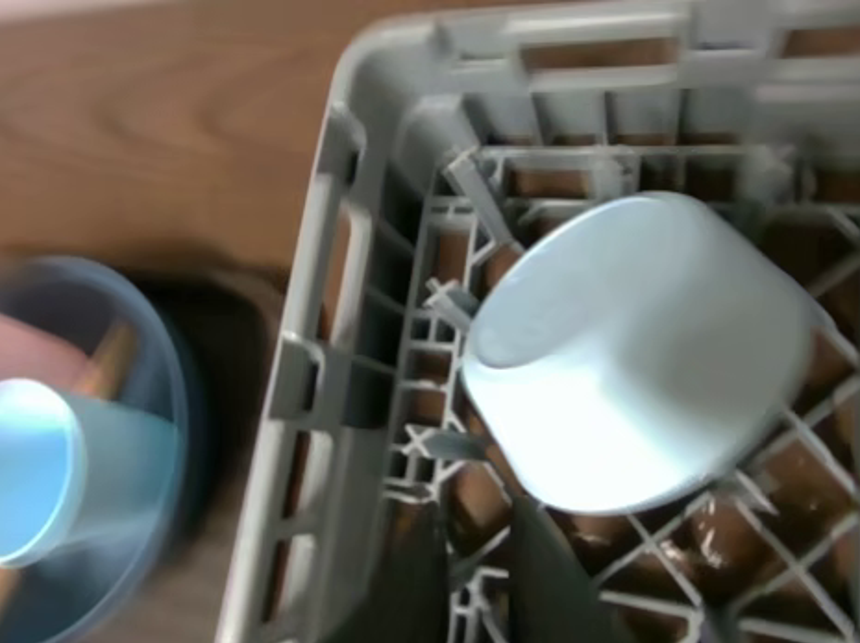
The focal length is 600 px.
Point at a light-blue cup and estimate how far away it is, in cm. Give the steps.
Position in the image: (97, 462)
Edge pixels: (28, 564), (74, 396)
Span in pixels = √((74 - 28)² + (564 - 396)²) = 174 px
True span ≈ 7.1 cm
Depth = focal length · true span / span in pixels = 600 · 7.1 / 174 = 24.5 cm
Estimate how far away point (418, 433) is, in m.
0.28
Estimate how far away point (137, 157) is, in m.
0.40
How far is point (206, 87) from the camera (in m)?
0.40
